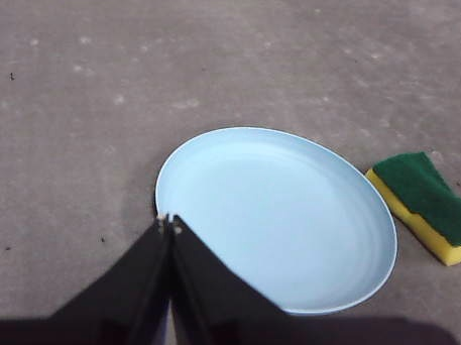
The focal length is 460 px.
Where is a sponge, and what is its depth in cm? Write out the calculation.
Location: (447, 222)
Edges: (409, 227), (449, 188)
Size in the image = sqrt((449 - 409)**2 + (227 - 188)**2) = 56 px
Physical size ~ 5.0 cm
Distance from the camera = focal length * physical size / size in the image = 460 * 5.0 / 56 = 41.1 cm
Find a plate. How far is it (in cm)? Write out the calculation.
Location: (285, 212)
Edges: (190, 140), (381, 286)
Size in the image = sqrt((381 - 190)**2 + (286 - 140)**2) = 240 px
Physical size ~ 20.1 cm
Distance from the camera = focal length * physical size / size in the image = 460 * 20.1 / 240 = 38.5 cm
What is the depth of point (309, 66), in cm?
62.8
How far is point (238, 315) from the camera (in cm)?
7.9
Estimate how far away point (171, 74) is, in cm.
57.9
